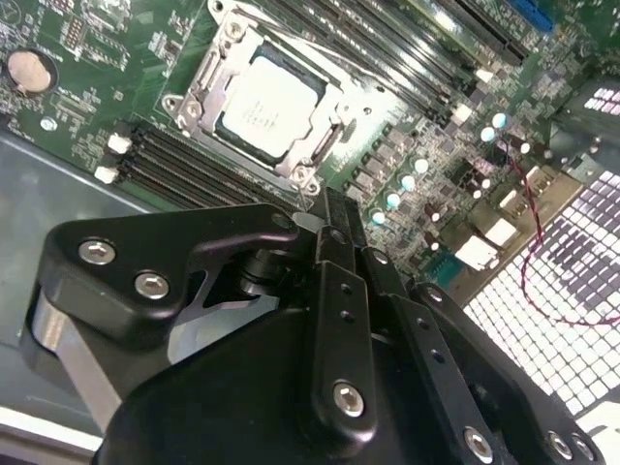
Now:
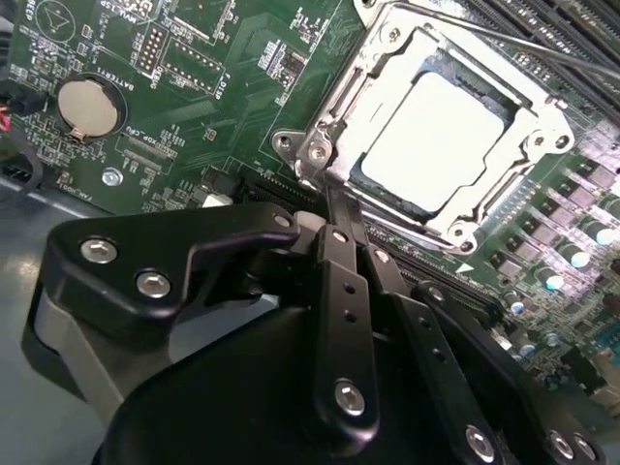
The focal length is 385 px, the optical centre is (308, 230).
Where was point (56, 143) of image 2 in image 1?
[8, 97]
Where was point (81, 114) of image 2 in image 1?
[25, 76]
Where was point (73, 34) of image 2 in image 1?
[19, 20]
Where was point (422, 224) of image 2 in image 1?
[273, 168]
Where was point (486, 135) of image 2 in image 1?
[306, 102]
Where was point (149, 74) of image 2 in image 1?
[73, 50]
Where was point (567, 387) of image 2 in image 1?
hidden
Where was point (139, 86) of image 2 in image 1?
[67, 59]
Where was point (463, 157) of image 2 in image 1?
[293, 117]
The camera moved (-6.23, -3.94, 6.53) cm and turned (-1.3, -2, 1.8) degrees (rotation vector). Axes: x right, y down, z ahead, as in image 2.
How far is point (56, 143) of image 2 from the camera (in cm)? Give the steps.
In image 1: (8, 97)
Lens distortion: small
With the camera's turn undone = (8, 97) rotated by (1.3, 2, -1.8) degrees = (23, 100)
Disparity in y = 100 − 143 = -43 px
Pixels from centre = 100 − 230 = -130 px
Depth = (focal length × move down − pixels from centre × move ahead) ÷ disparity = (385 × (-3.94) − (-130) × 6.53) ÷ (-43) = (-1516.9 − (-848.9)) ÷ (-43) = -668 ÷ (-43) = 15.5 cm
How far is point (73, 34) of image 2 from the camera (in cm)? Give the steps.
In image 1: (19, 20)
Lens distortion: small
With the camera's turn undone = (19, 20) rotated by (1.3, 2, -1.8) degrees = (30, 23)
Disparity in x = 30 − 73 = -43 px
Pixels from centre = 30 − 308 = -278 px
Depth = (focal length × move right − pixels from centre × move ahead) ÷ disparity = (385 × (-6.23) − (-278) × 6.53) ÷ (-43) = (-2398.55 − (-1815.34)) ÷ (-43) = -583.21 ÷ (-43) = 13.6 cm
